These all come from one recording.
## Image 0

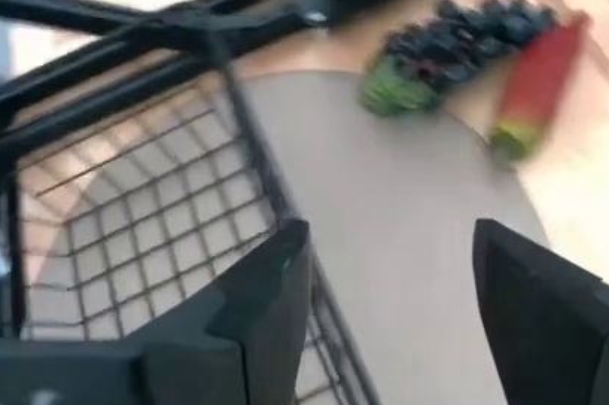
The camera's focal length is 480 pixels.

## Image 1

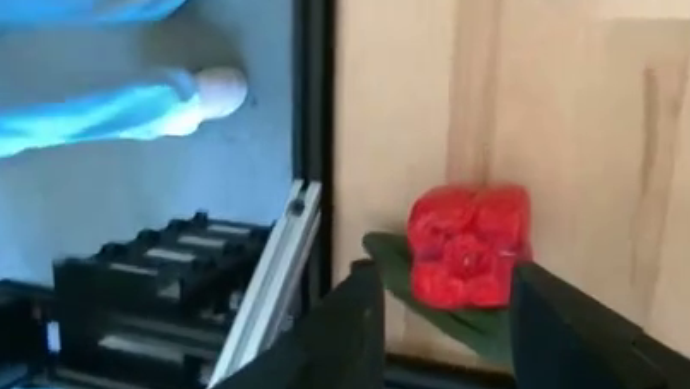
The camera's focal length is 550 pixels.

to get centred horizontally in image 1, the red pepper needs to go left.
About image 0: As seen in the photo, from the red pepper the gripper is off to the left.
